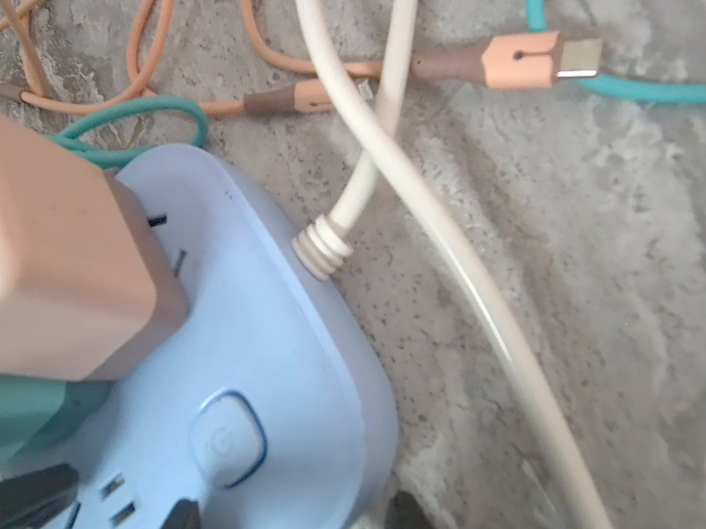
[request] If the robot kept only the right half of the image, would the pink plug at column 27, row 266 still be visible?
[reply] no
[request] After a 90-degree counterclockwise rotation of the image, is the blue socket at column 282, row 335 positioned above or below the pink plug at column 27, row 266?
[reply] above
